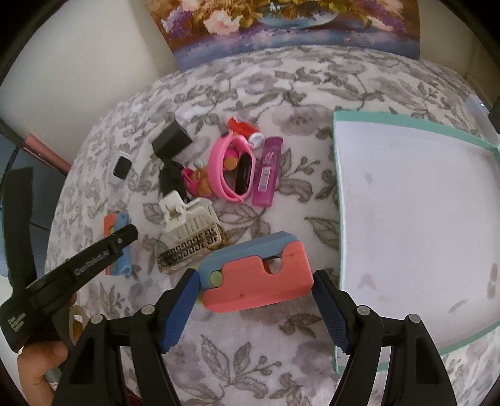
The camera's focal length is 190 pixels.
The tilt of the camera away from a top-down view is 29°.
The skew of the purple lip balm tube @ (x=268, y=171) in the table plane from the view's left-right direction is 78°.
